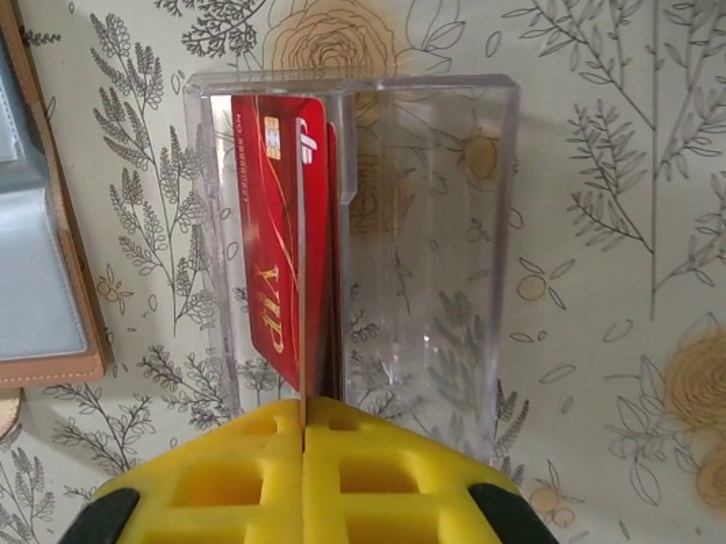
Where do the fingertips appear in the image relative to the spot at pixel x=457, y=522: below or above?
above
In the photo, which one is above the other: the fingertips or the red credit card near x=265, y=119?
the red credit card near x=265, y=119
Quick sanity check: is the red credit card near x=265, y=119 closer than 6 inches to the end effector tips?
yes
